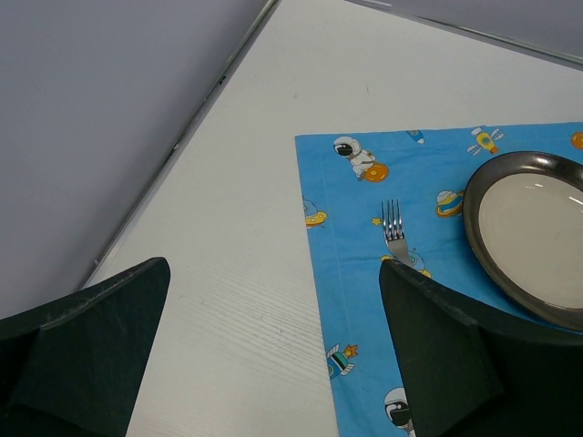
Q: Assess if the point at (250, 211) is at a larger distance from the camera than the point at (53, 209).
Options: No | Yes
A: Yes
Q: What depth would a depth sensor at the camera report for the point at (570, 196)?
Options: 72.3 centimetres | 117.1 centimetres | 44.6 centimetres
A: 44.6 centimetres
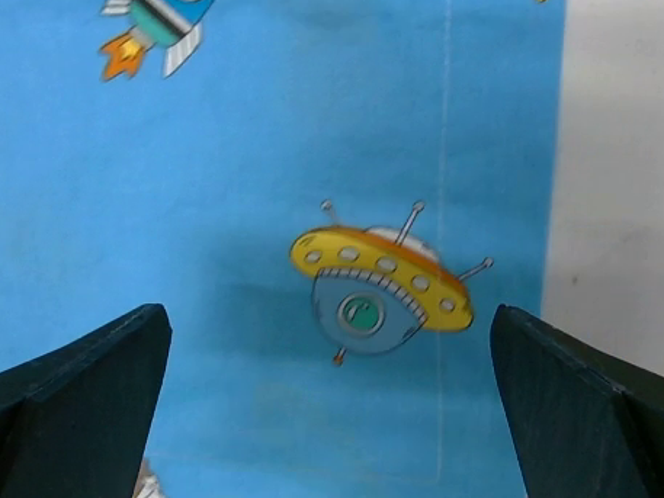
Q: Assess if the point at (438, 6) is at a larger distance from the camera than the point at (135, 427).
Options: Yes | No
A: Yes
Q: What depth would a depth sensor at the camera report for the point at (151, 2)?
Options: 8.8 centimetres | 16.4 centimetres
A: 16.4 centimetres
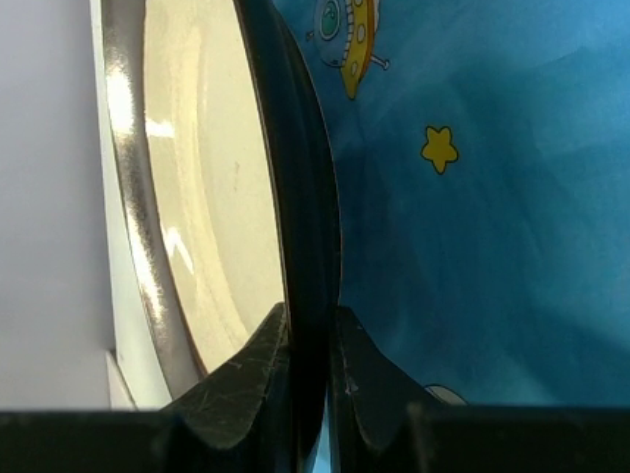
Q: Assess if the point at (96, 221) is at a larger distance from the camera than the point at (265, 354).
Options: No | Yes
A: Yes
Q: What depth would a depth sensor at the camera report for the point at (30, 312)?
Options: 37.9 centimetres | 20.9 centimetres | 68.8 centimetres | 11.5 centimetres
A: 68.8 centimetres
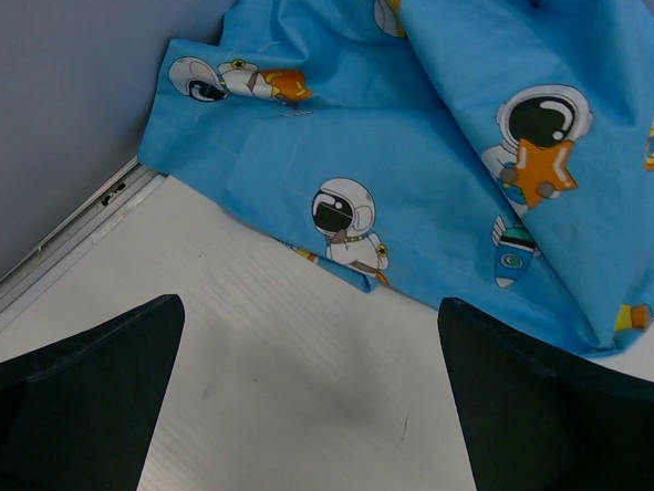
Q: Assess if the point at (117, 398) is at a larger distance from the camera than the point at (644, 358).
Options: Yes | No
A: No
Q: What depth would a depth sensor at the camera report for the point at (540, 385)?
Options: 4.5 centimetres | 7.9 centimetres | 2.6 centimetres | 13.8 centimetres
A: 7.9 centimetres
